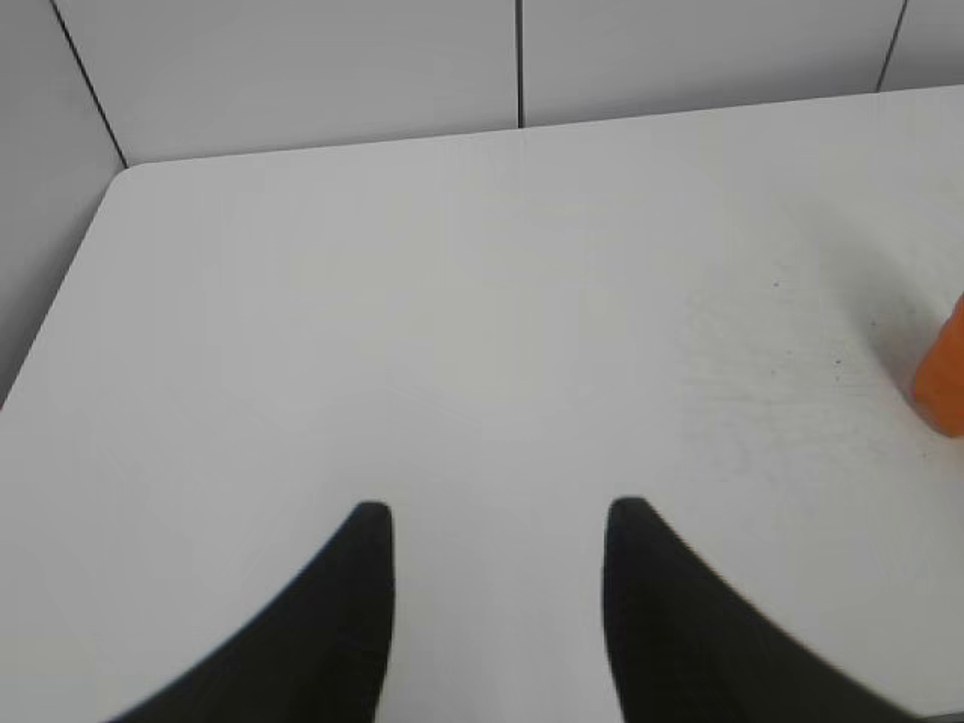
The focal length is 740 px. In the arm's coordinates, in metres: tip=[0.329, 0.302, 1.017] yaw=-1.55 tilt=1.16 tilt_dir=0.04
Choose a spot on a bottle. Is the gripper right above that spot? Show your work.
Bottle: pixel (940, 378)
Where the gripper would land: below the image
Error right in the image: about 0.255 m
Error up in the image: about 0.235 m
Image right, in the arm's axes = (cos(yaw), sin(yaw)) = (cos(-1.55), sin(-1.55)) = (0.021, -1.000)
Image up, in the arm's axes = (-sin(yaw), cos(yaw)) = (1.000, 0.021)
Move = error right * image right + error up * image up = 0.255 * (0.021, -1.000) + 0.235 * (1.000, 0.021) = (0.240, -0.250) m
Goal = tip + move = (0.329, 0.302) + (0.240, -0.250) = (0.569, 0.052) m
Distance to move = sqrt(0.240^2 + (-0.250)^2) = 0.347 m
Lined up (within 0.02 m)? 0.347 >= 0.02, so no
